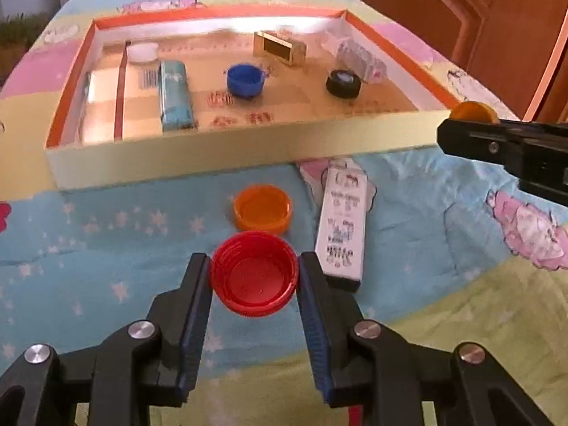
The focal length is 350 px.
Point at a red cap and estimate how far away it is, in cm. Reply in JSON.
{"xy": [254, 266], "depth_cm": 11.6}
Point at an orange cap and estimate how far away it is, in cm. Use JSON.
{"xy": [260, 207], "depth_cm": 18.8}
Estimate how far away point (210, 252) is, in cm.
17.2
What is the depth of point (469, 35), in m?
0.604
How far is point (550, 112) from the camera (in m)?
0.487
